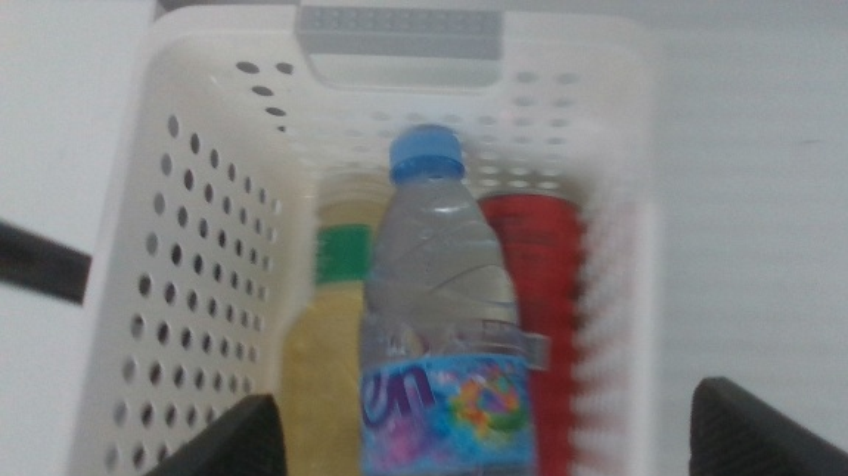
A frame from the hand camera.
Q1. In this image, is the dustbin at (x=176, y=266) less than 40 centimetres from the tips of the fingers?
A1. Yep

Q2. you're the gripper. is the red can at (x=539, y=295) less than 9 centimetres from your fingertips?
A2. Nope

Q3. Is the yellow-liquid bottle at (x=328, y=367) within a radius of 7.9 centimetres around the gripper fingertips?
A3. Nope

